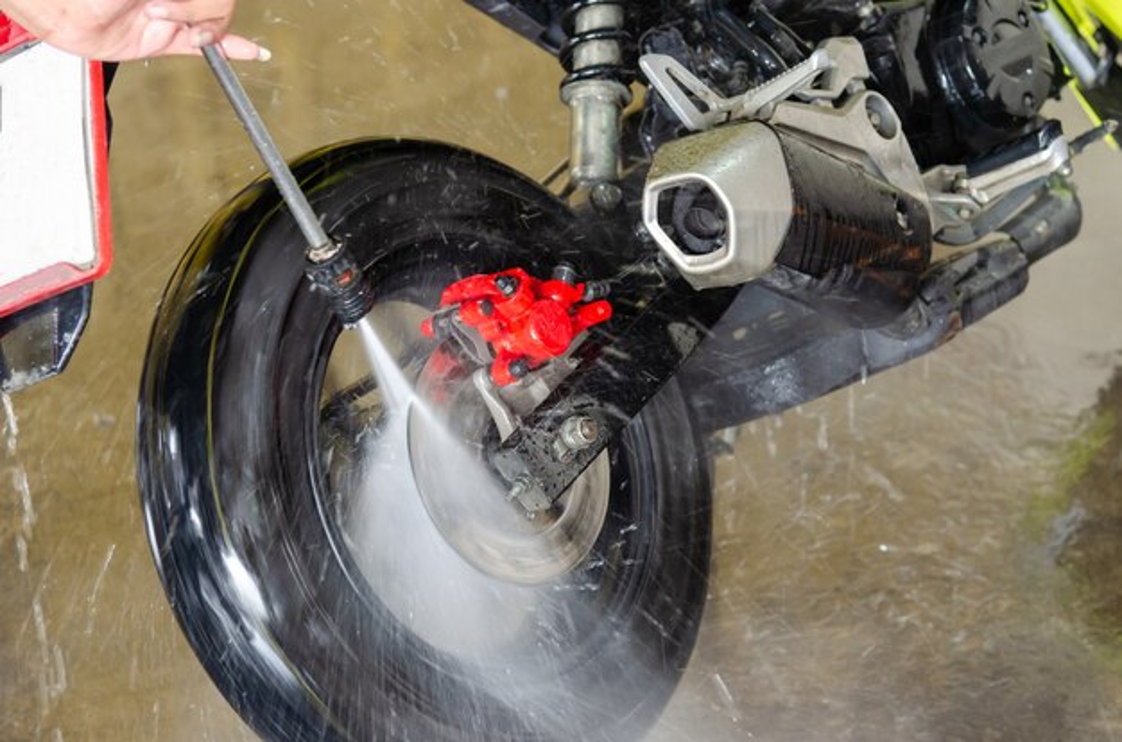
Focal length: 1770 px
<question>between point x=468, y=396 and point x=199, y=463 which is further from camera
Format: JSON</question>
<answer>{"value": "point x=468, y=396"}</answer>
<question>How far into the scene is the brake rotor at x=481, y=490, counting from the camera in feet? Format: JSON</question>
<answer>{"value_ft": 4.2}</answer>
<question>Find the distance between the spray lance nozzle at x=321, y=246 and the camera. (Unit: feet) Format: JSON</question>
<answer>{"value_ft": 3.7}</answer>
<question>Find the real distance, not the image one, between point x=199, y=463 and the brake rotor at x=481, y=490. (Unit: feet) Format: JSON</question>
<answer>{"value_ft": 0.8}</answer>
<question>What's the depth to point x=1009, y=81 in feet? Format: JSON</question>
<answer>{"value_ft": 4.9}</answer>
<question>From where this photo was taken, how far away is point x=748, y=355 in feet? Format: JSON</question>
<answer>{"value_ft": 5.1}</answer>
